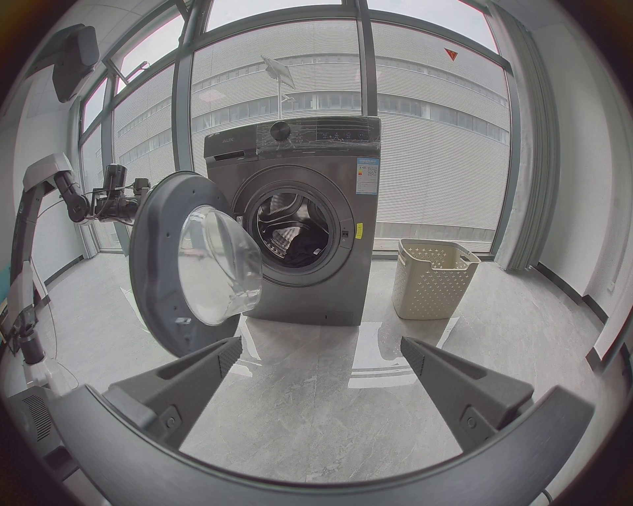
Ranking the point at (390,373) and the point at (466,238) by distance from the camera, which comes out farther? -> point at (466,238)
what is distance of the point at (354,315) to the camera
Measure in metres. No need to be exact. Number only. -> 0.72
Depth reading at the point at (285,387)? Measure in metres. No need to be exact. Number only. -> 0.51
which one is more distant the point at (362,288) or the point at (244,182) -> point at (362,288)
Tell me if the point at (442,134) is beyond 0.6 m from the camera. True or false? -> True
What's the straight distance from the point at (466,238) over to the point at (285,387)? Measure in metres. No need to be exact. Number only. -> 1.80
